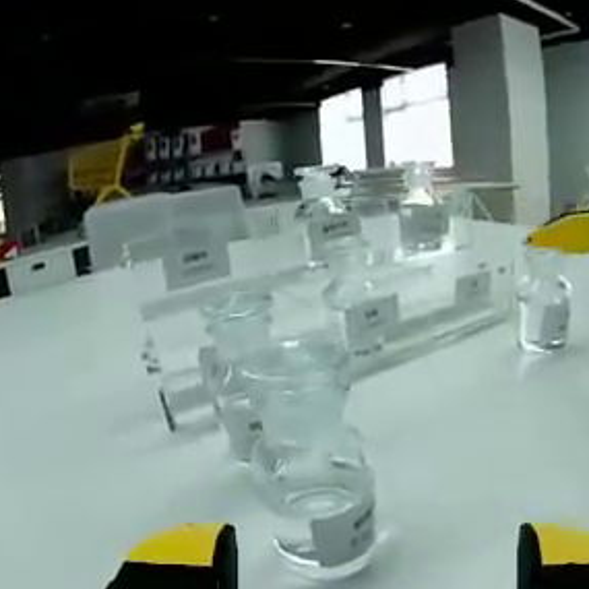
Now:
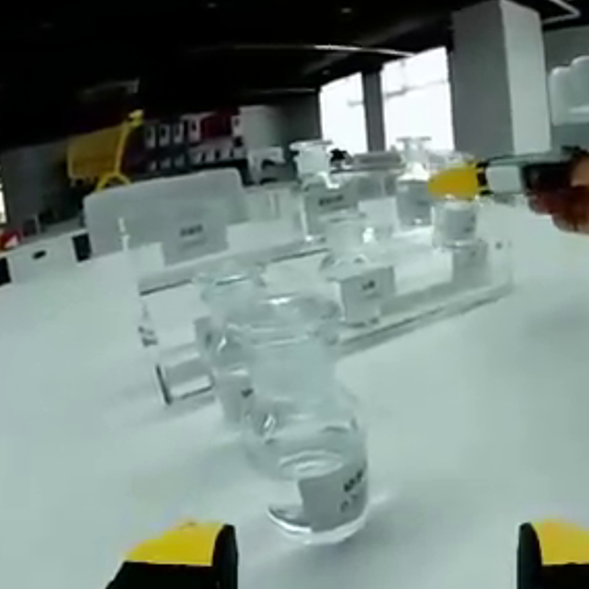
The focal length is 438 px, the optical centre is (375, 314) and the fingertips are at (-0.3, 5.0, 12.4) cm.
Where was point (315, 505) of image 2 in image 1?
[325, 543]
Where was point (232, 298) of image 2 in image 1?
[239, 335]
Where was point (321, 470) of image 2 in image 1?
[330, 510]
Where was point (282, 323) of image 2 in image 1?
[293, 371]
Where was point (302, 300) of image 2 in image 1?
[314, 346]
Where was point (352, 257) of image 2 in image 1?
[355, 284]
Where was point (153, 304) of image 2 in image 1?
[157, 331]
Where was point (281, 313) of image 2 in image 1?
[292, 359]
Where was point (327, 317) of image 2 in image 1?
[339, 365]
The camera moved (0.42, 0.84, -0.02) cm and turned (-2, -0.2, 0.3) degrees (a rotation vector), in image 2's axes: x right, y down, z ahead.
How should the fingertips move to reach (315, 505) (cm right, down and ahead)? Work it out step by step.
Same point in image 1: (325, 543)
Lens distortion: too large to triangulate
Depth by eye ~ 14.4 cm
Right of the camera ~ -2.1 cm
Down from the camera ~ 6.8 cm
From the fingertips = (right, down, depth) - fingertips = (-2.1, 6.8, 14.4) - (-0.3, 5.0, 12.4) = (-1.8, 1.8, 2.0) cm
If I closed now, would that point be between the fingertips? no
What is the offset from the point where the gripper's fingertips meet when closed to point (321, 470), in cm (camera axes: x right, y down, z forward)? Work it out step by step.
Same point in image 1: (330, 510)
Lens distortion: too large to triangulate
Depth by eye ~ 14.2 cm
Right of the camera ~ -1.8 cm
Down from the camera ~ 5.3 cm
From the fingertips = (right, down, depth) - fingertips = (-1.8, 5.3, 14.2) - (-0.3, 5.0, 12.4) = (-1.5, 0.3, 1.8) cm
If I closed now, would that point be between the fingertips? no
